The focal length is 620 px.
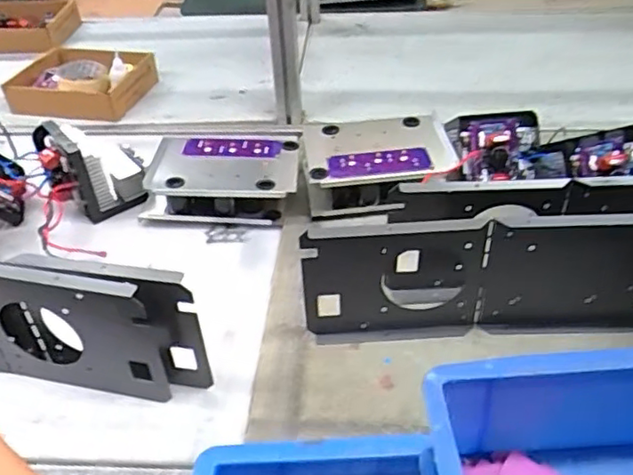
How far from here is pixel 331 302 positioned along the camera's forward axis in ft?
2.161

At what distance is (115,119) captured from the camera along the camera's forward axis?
41.62 inches

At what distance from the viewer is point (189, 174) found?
818 mm

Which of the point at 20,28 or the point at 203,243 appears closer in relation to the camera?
the point at 203,243

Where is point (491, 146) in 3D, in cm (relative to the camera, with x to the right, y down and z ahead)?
(23.6, -12.3, 83.4)

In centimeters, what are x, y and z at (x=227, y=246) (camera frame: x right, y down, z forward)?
(-11.9, 1.2, 83.2)

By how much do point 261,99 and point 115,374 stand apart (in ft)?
2.008

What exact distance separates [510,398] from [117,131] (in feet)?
2.826

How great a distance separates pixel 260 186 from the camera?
80.5cm

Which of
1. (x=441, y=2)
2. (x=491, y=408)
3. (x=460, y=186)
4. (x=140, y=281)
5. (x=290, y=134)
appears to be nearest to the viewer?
(x=491, y=408)

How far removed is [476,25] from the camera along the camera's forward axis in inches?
51.56

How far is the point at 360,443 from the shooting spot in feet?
1.374

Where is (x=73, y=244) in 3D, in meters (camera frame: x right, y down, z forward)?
(-0.338, 0.009, 0.869)

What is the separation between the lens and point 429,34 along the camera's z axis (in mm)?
1298

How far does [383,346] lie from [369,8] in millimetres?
1057

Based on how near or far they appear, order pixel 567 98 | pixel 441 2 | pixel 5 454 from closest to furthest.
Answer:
pixel 5 454, pixel 567 98, pixel 441 2

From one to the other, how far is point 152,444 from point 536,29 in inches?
44.45

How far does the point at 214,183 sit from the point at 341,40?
616mm

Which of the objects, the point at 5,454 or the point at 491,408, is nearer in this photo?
the point at 5,454

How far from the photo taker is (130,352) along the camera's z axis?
591 mm

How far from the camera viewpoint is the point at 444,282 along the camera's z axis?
713 millimetres

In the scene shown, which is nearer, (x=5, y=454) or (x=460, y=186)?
(x=5, y=454)

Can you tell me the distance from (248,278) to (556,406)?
46.5cm
